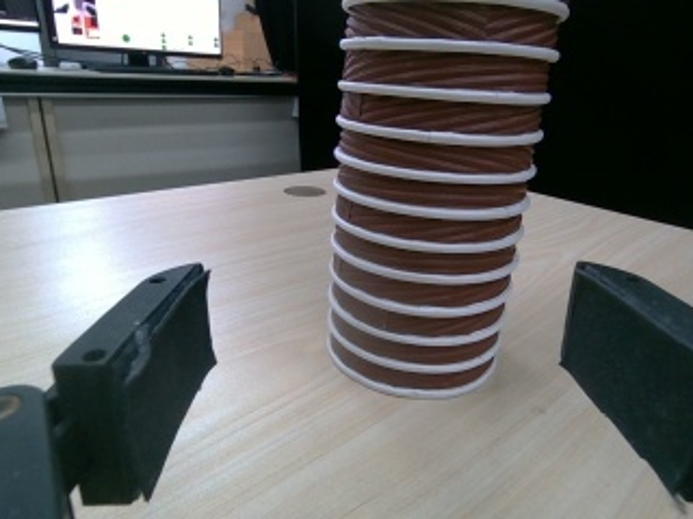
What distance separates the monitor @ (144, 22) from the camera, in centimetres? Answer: The z-distance from the camera to the monitor @ (144, 22) is 171.1 centimetres.
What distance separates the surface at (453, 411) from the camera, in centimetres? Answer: The z-distance from the camera to the surface at (453, 411) is 20.4 centimetres.
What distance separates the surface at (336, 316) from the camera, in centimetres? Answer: The z-distance from the camera to the surface at (336, 316) is 22.8 centimetres.
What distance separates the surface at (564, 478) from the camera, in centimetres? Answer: The z-distance from the camera to the surface at (564, 478) is 17.1 centimetres.
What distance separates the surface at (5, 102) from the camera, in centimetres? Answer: The z-distance from the camera to the surface at (5, 102) is 129.0 centimetres.
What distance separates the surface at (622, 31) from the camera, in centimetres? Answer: The z-distance from the camera to the surface at (622, 31) is 75.9 centimetres.
